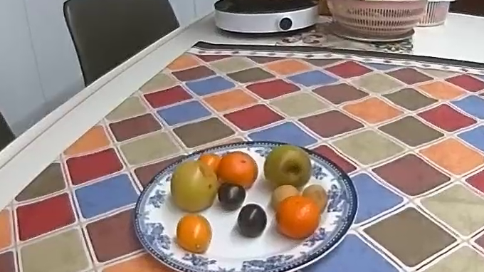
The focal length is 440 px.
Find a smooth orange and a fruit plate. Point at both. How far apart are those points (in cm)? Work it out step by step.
Smooth orange: at (297, 214), depth ~ 38.3 cm
Fruit plate: at (234, 256), depth ~ 37.6 cm
Gap in the image plane ~ 6.6 cm
Depth gap = 38.3 - 37.6 = 0.7 cm
Total distance = sqrt(gap in the image plane**2 + depth gap**2) = sqrt(6.6**2 + 0.7**2) = 6.6 cm
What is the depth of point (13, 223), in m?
0.421
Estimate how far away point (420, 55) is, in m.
0.838
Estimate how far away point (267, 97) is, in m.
0.671
